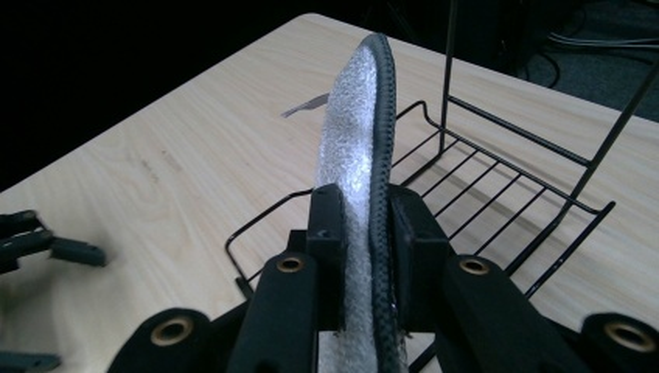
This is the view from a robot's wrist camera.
Check the photo: how much farther is pixel [59, 174] than pixel [633, 327]?
a: 13.9 in
b: 8.9 in
Answer: a
Give me the range from the camera to the insole at pixel [358, 123].
a: 0.6 in
b: 1.2 in
c: 4.3 in
d: 2.3 in
Answer: c
hey which is further back, pixel [306, 58] or pixel [527, 118]
a: pixel [306, 58]
b: pixel [527, 118]
Answer: a
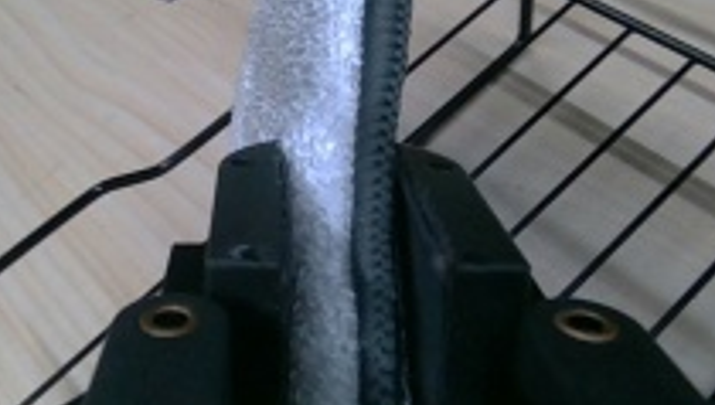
Give me the range from the camera to the insole at pixel [328, 45].
a: 2.2 in
b: 1.2 in
c: 4.1 in
Answer: c
hey which is further back, pixel [383, 399] or pixel [175, 79]
a: pixel [175, 79]
b: pixel [383, 399]
Answer: a
